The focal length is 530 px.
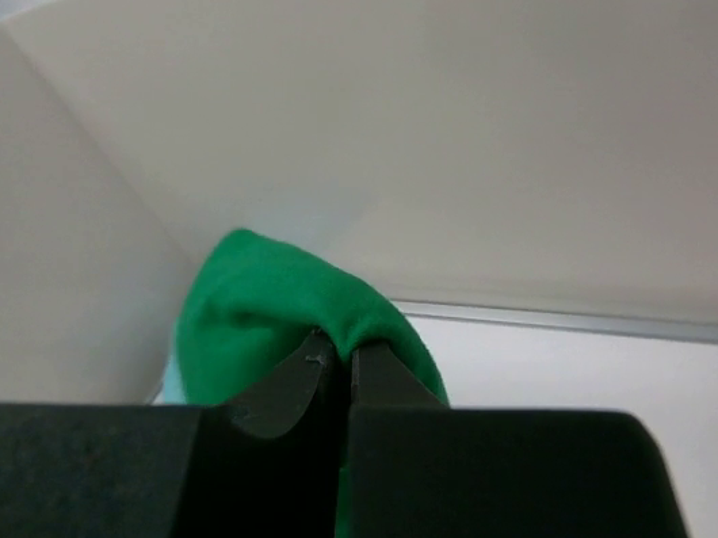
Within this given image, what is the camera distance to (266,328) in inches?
5.82

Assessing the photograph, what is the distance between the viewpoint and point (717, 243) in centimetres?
55.2

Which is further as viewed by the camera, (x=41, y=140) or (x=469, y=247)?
(x=41, y=140)

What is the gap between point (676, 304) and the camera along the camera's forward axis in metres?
0.645

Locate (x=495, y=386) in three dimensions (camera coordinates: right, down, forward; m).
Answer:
(0.173, 0.149, 0.676)

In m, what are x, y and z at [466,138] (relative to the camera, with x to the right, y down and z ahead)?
(0.114, -0.138, 0.557)

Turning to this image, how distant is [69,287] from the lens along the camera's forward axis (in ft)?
2.736

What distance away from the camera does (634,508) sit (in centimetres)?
3.0

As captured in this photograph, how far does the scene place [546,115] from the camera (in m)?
0.503

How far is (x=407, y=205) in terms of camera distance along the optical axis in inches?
26.34

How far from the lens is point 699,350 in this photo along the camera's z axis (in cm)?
60.8

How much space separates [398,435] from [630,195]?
58.8cm

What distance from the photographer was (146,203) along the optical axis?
2.876 feet

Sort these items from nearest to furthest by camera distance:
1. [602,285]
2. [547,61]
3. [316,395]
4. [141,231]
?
[316,395] < [547,61] < [602,285] < [141,231]

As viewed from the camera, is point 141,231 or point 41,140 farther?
point 141,231

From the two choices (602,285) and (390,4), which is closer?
(390,4)

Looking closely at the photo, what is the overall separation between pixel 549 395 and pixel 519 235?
197mm

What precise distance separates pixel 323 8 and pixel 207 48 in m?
0.158

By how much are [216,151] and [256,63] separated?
173mm

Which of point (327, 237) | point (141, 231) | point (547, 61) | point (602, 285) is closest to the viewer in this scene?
point (547, 61)

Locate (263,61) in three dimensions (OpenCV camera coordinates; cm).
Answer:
(-10.3, -22.4, 56.8)

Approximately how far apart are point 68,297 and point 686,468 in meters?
0.853

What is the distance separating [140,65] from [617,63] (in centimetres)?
52.9
